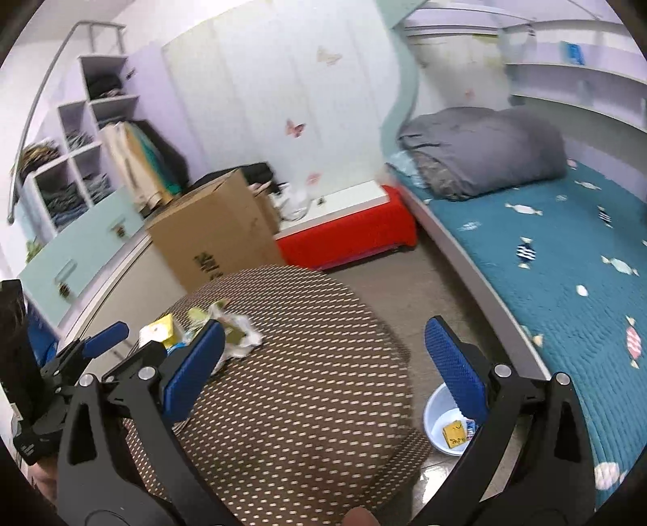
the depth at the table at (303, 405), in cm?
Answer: It's roughly 24.8 cm from the lens.
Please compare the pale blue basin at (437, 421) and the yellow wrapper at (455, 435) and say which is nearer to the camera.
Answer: The nearer one is the yellow wrapper.
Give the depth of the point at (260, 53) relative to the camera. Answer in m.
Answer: Close to 1.120 m.
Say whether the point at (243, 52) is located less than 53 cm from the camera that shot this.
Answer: no
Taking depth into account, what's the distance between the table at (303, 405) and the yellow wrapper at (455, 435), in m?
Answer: 0.692 m or so.
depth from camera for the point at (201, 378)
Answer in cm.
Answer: Maybe 8.0 cm.
